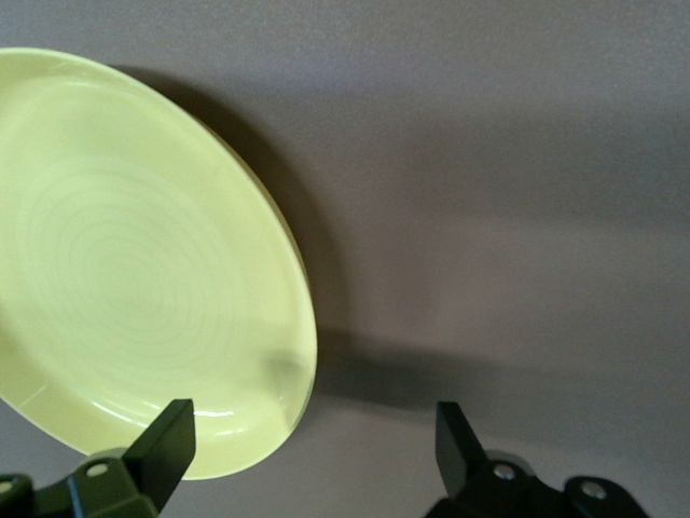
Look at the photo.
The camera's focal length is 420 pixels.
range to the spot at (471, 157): 12.7 cm
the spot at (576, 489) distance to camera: 9.7 cm
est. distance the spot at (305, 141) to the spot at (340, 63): 2.6 cm
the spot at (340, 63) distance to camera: 12.5 cm
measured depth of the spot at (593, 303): 13.6 cm
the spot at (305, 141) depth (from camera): 13.7 cm
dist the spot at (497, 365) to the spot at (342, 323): 6.0 cm
